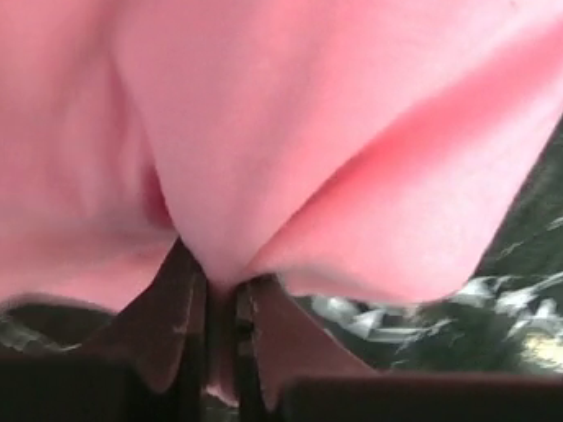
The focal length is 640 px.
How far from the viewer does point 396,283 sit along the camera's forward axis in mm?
129

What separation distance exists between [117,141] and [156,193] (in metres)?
0.01

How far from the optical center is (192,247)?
4.82 inches

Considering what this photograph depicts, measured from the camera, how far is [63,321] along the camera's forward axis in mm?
198

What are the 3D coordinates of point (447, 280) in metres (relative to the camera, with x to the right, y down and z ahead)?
(0.034, 0.014, 0.134)

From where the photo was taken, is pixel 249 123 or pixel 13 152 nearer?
pixel 249 123

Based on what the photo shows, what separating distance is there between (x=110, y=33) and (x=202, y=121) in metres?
0.03

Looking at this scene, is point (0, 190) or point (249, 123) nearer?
point (249, 123)

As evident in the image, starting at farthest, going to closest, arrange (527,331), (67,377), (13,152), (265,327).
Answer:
(527,331), (13,152), (265,327), (67,377)

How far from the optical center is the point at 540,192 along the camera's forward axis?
6.91 inches

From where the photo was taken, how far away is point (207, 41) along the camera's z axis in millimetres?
116

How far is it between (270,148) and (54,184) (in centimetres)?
5.3

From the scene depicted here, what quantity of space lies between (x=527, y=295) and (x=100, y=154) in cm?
13.1

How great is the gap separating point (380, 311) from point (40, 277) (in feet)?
0.33

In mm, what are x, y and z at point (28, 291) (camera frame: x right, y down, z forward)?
(-64, 20, 158)

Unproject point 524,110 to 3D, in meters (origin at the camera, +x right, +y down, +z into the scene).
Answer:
(0.045, -0.019, 0.121)

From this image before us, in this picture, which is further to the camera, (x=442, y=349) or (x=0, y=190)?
(x=442, y=349)

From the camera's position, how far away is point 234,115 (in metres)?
0.12

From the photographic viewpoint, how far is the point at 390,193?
0.12 m

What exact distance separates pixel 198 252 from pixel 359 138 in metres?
0.04

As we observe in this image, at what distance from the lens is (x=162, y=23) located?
11.9cm

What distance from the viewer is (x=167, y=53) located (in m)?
0.12

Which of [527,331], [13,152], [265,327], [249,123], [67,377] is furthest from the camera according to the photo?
[527,331]
